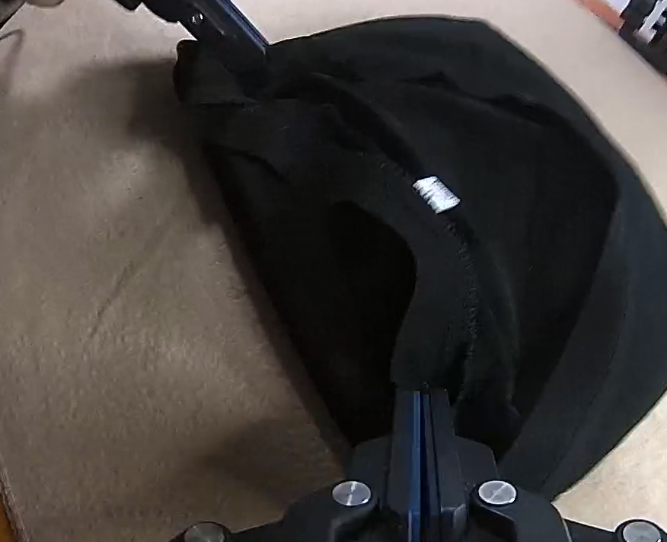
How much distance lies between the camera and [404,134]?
0.18 meters

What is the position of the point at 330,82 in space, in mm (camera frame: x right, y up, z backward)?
(-3, 81, -193)

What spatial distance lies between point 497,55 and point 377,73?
0.235 ft

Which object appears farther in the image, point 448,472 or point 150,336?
point 150,336

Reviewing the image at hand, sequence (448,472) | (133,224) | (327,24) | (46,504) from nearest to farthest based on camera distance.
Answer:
(448,472) → (46,504) → (133,224) → (327,24)

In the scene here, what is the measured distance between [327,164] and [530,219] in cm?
8.6

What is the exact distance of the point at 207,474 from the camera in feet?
0.44

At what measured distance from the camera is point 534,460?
13.7 centimetres

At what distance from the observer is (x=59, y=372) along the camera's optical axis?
5.41 inches

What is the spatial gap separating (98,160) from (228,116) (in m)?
0.06

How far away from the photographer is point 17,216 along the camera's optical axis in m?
0.16

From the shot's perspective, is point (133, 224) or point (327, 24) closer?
point (133, 224)

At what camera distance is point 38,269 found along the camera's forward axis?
0.15 m

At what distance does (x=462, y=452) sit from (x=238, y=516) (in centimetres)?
8.1

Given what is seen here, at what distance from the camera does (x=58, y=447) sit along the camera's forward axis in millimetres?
126

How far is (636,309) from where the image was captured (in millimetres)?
172

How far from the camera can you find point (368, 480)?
80 mm

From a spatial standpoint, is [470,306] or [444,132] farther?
[444,132]

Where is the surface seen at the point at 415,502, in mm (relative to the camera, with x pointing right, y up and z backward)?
(13, -40, -73)

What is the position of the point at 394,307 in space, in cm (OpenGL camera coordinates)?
(1.9, -1.2, -14.9)

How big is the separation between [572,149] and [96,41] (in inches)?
9.90

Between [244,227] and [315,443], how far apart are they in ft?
0.27

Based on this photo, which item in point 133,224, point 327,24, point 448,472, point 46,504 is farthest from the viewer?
point 327,24
